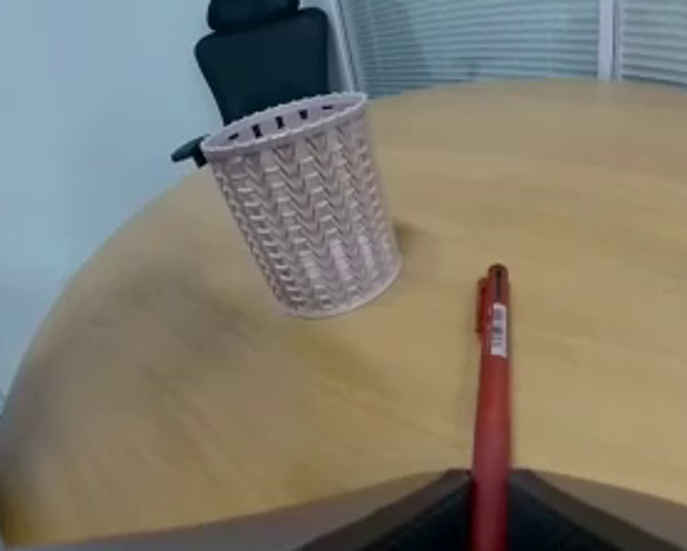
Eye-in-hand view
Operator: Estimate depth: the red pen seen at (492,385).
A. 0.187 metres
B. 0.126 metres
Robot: B
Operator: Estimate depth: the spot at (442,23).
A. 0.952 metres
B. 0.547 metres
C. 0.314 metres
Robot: A
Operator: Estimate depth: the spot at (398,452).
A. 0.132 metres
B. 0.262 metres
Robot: A
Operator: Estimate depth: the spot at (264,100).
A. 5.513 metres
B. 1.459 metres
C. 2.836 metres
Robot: B
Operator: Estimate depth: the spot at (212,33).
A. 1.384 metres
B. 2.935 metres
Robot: A
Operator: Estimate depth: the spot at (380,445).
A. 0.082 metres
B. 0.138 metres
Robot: B
